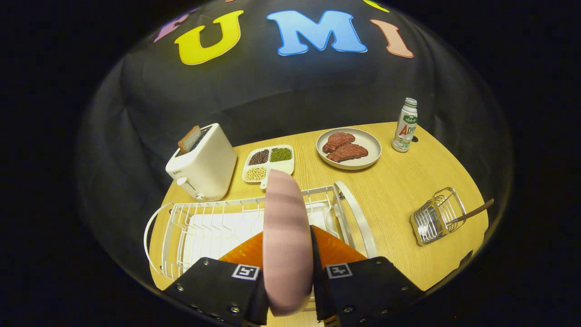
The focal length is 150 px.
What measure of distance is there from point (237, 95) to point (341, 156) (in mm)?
467

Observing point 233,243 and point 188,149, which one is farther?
point 188,149

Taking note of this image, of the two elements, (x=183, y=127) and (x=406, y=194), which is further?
(x=183, y=127)

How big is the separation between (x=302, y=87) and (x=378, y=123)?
0.39 meters

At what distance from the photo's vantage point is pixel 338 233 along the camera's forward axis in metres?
0.26

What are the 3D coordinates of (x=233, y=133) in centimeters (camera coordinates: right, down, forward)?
(-27.0, -18.3, 60.3)

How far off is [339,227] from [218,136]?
1.364ft

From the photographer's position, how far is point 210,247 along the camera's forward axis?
263 mm

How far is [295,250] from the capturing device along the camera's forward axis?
82mm

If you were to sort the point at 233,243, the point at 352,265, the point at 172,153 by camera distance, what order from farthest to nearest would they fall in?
the point at 172,153, the point at 233,243, the point at 352,265

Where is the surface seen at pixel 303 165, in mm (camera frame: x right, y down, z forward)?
(25, -15, 445)

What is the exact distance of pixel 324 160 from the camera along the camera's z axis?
1.367 ft

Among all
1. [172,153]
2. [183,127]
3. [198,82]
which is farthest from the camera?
[172,153]

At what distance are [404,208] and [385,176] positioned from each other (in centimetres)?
11.7

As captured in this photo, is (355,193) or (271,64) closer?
(355,193)

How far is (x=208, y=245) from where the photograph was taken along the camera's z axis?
0.881 feet

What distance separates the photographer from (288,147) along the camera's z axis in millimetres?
495

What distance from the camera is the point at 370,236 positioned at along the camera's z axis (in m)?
0.12

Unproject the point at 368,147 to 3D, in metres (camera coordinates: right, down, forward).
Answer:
(0.240, -0.083, 0.440)

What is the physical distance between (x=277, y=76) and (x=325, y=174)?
0.45m

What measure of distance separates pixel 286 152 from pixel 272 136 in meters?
0.21

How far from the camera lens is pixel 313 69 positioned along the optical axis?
0.44 meters

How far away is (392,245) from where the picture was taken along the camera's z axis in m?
0.20
